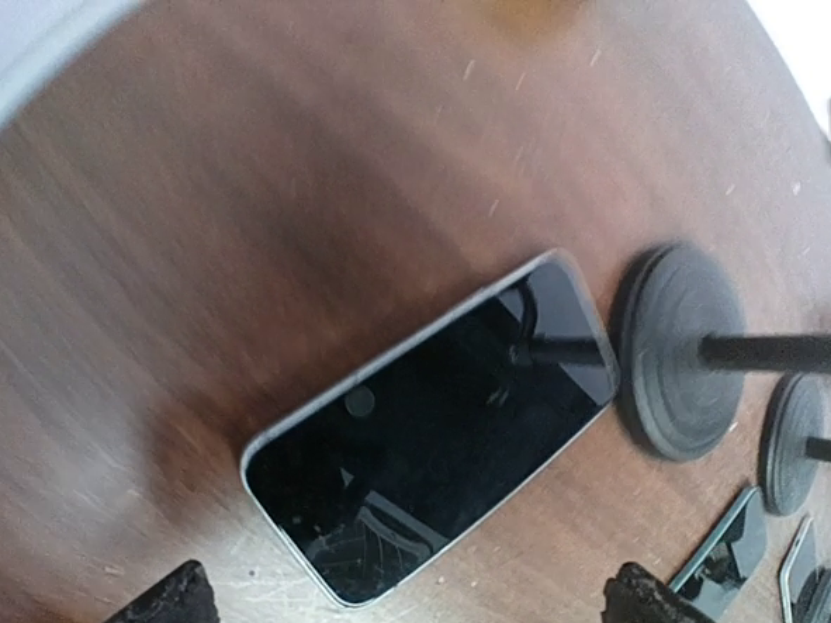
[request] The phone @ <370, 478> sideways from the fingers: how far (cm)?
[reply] 1.4 cm to the left.
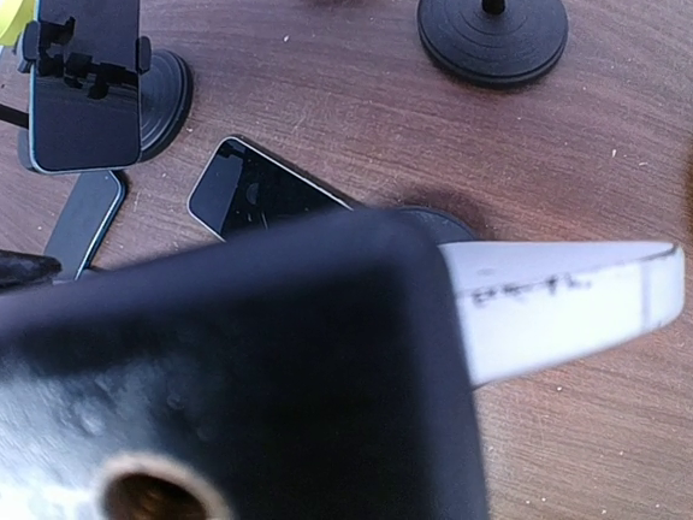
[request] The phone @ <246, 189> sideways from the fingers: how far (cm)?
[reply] 6.2 cm to the left.
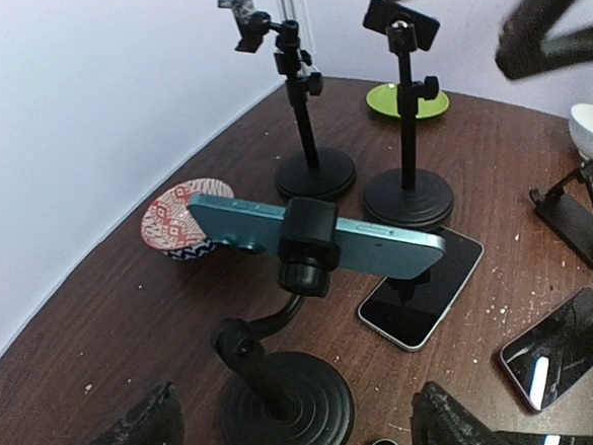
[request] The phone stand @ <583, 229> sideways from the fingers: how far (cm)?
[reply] 34.8 cm to the right.
